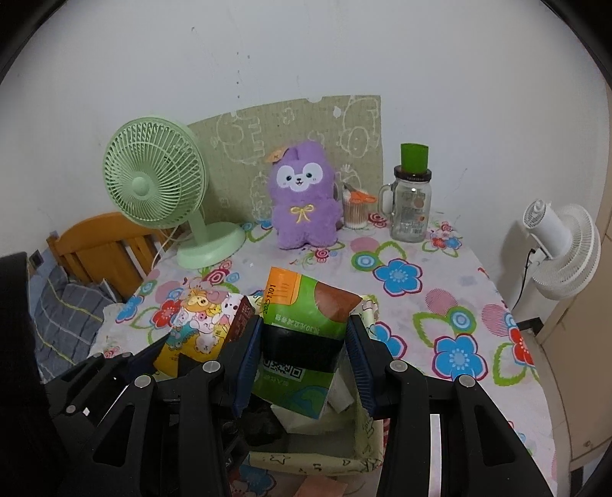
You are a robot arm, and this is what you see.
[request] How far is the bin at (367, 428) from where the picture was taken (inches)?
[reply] 5.2 inches.
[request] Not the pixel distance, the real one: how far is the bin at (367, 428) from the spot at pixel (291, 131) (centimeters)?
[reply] 51.9 centimeters.
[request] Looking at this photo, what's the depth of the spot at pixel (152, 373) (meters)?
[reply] 0.124 meters.
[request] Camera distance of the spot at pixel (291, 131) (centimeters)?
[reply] 45.4 centimeters.
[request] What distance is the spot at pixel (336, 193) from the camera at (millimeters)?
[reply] 458 millimeters.
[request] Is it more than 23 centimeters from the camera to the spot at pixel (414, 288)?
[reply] Yep.
